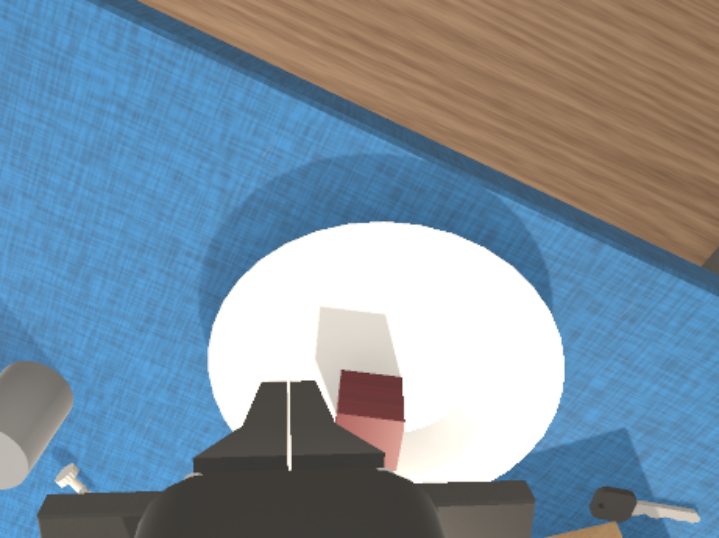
Q1. Measure how far the bolt is from the gripper's fingertips. Answer in a sentence.
A1. I'd put it at 0.224 metres.

Q2. State the lateral offset of the cube located at (373, 410) with respect to the gripper tips. Answer in a sentence.
A2. That's 0.037 metres right.

Q3. How far is the key from the fingertips, broken down into sideways, up-down and forward-back? Answer in a sentence.
A3. Move the gripper 0.170 metres right, 0.134 metres down and 0.093 metres forward.

Q4. Along the direction of approach, how far does the cube located at (373, 410) lie ahead of the tips? Tell me briefly.
A4. Close to 0.078 metres.

Q5. fingertips to the cylinder, full move in tool frame pls
Answer in a sentence.
A5. The fingertips need to go 0.126 metres left, 0.077 metres down and 0.092 metres forward.

Q6. What left-right shift would put the TCP in line with the plate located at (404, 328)? Tell me briefly.
A6. 0.053 metres right, more or less.

Q7. Euclidean distance, fingertips → pixel (122, 60)? Tell me briefly.
A7. My estimate: 0.146 metres.

